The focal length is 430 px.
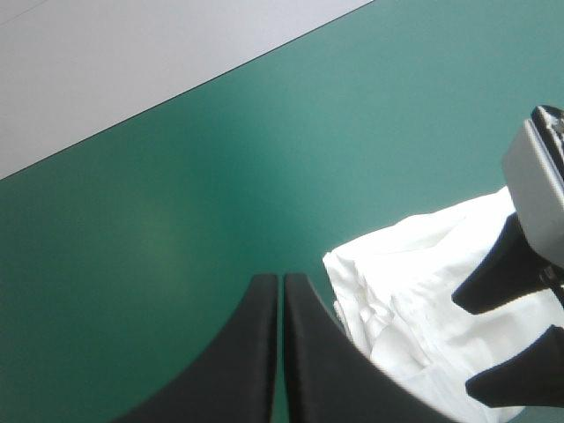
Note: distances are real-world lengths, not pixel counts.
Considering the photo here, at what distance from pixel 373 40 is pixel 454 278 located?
30.5cm

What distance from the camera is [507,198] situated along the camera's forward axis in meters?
0.420

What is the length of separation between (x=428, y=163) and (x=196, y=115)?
0.297 m

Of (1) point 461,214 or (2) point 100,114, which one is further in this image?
(2) point 100,114

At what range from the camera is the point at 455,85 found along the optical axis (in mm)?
489

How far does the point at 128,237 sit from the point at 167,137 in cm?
13.8

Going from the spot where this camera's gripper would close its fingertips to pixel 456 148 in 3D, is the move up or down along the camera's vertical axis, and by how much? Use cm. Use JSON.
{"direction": "up", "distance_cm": 7.5}

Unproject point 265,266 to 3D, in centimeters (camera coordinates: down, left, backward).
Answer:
(8.2, 1.4, -46.4)

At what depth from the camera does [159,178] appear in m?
0.547

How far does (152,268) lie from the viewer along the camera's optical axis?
50.0 centimetres

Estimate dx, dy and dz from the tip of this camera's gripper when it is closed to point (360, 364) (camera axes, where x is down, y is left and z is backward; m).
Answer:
(-0.002, -0.012, 0.045)

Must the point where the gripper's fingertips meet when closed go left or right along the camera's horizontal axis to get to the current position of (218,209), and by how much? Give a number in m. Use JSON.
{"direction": "left", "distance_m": 0.071}

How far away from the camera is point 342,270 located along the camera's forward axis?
440mm

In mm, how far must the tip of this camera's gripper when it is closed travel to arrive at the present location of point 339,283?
327

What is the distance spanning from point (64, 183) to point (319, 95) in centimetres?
35.5

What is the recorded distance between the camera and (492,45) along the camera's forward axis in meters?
0.498

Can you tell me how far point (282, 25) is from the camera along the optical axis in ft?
1.905

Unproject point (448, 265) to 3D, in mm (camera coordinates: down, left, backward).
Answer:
(72, -161, -413)

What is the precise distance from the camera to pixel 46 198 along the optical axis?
0.582 meters

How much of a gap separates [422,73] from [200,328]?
1.235ft

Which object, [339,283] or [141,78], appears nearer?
[339,283]

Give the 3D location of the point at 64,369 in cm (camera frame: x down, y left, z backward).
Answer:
(19.6, 23.2, -47.8)

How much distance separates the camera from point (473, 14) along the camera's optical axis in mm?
520

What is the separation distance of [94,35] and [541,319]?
0.661 m

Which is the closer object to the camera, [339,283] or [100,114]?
[339,283]
